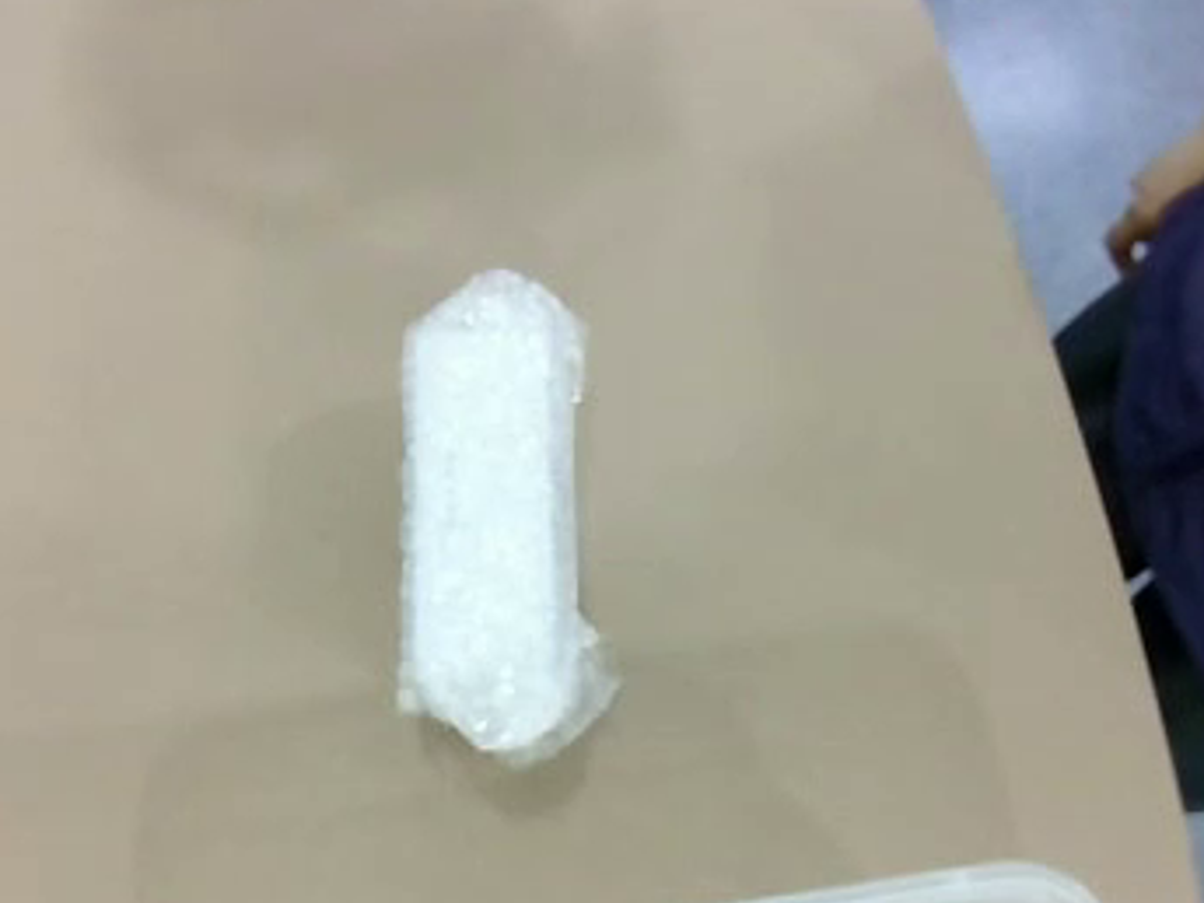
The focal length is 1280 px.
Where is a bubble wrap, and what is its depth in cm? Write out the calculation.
Location: (498, 645)
Edges: (404, 518), (575, 518)
Span in the image = 575 - 404 = 171 px
Actual span ≈ 5.8 cm
Distance from the camera = focal length · actual span / span in the image = 1280 · 5.8 / 171 = 43.4 cm
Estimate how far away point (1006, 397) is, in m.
0.542
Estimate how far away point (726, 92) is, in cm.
58.5
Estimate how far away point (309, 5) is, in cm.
59.2
